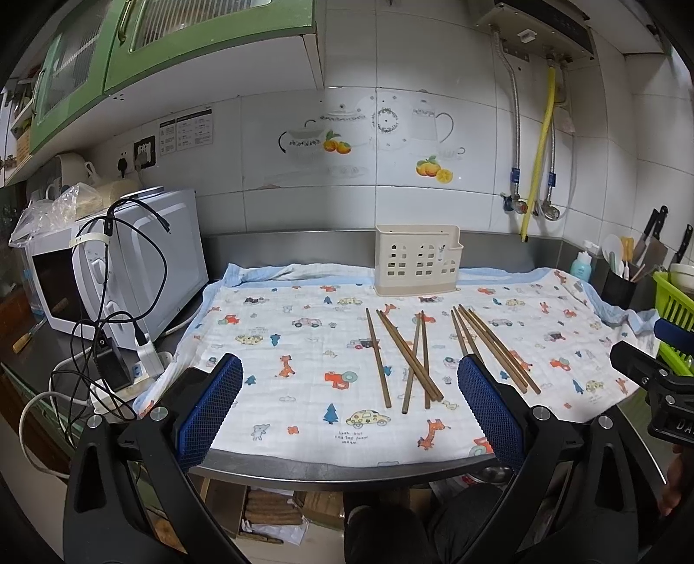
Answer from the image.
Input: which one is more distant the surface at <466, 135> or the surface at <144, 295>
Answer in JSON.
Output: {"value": "surface at <466, 135>"}
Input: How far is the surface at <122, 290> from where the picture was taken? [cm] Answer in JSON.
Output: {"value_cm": 30.7}
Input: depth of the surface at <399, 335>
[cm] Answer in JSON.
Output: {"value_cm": 43.9}
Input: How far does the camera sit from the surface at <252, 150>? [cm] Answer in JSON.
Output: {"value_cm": 56.5}
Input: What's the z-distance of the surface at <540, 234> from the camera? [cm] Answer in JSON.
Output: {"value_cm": 68.5}
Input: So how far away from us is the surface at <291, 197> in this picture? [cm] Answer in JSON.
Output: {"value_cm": 62.4}
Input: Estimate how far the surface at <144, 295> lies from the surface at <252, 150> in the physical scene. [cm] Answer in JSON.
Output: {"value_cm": 41.6}
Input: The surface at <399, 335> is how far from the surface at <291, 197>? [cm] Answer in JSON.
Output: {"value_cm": 41.6}
